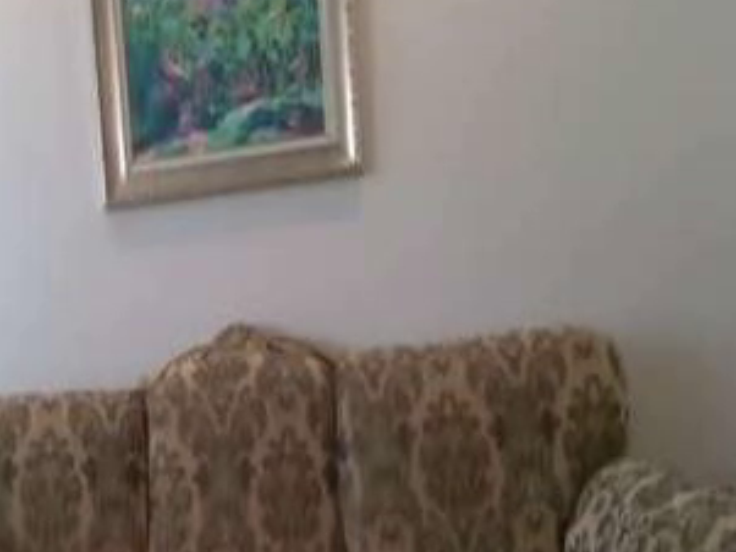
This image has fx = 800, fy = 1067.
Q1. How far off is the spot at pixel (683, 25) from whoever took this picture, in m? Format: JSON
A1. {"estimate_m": 2.62}

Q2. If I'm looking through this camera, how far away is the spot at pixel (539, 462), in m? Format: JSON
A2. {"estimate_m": 2.16}

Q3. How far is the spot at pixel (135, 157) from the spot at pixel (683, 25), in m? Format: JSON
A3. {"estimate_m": 1.65}

